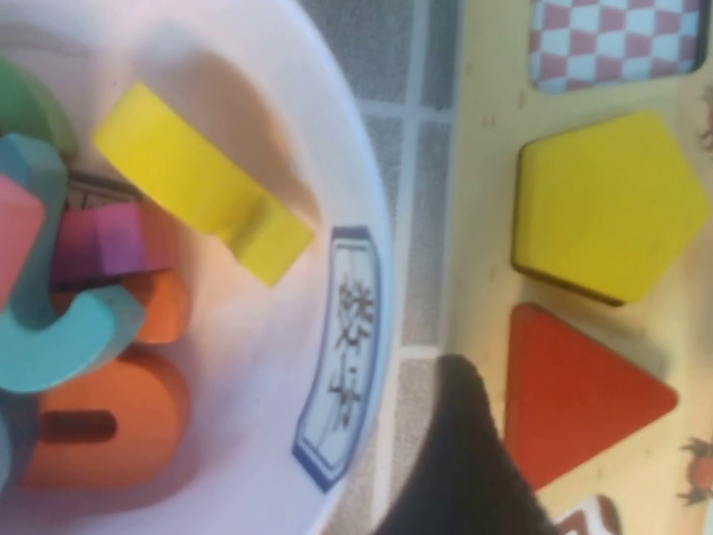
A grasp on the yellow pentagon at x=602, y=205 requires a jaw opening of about 4 centimetres.
